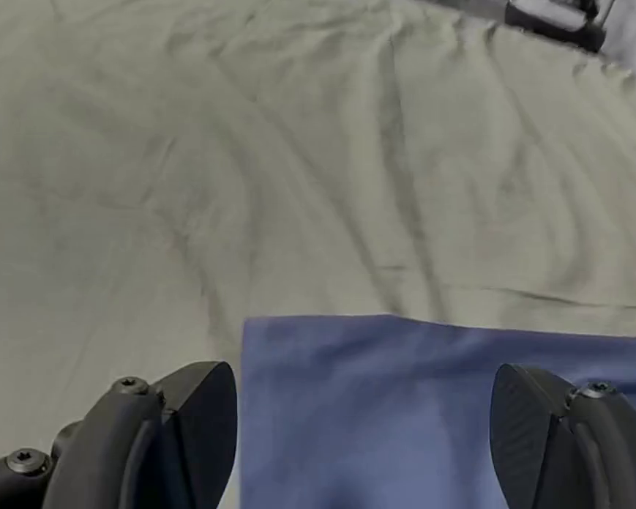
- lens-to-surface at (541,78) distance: 56.6 cm
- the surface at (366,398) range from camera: 19.7 cm
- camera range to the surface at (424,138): 37.1 cm
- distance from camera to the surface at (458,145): 37.3 cm
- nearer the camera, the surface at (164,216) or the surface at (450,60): the surface at (164,216)
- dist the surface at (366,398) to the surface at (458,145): 27.2 cm
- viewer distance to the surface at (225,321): 21.9 cm
